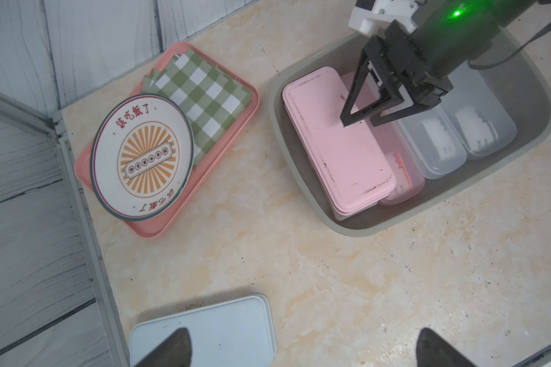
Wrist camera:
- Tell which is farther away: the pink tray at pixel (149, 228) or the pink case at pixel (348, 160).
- The pink tray is deeper.
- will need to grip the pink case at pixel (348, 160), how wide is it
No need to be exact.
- Around 91 mm, I'd say.
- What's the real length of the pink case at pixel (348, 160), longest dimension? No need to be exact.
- My estimate is 203 mm.
